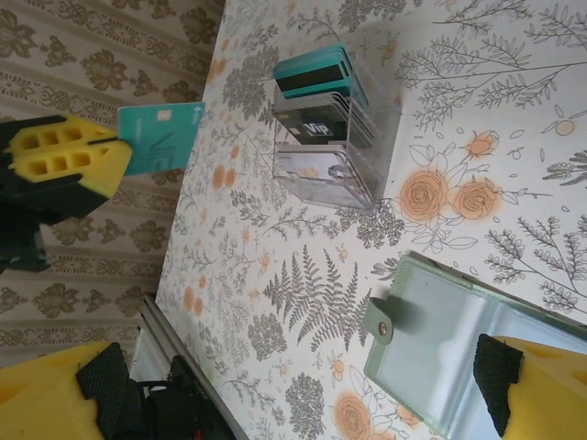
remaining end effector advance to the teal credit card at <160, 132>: 18 cm.
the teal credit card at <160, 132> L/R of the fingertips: Left.
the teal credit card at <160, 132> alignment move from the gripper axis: 9 cm to the left, 2 cm up.
